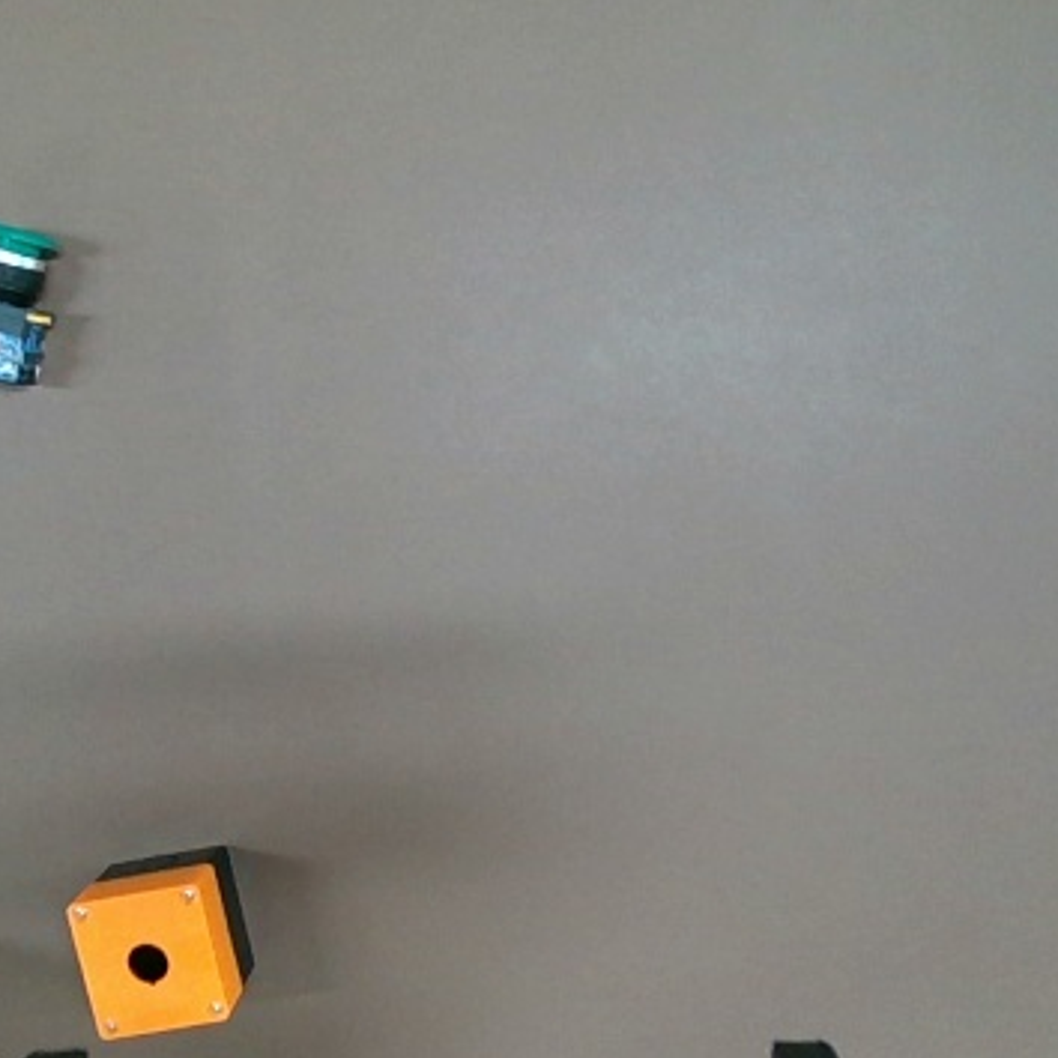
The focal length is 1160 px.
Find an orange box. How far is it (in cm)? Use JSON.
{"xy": [159, 936], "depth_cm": 60.4}
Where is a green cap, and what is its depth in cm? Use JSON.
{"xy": [7, 237], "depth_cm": 59.5}
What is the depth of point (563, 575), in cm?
63.8
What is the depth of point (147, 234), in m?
0.610
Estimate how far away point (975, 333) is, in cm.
61.3
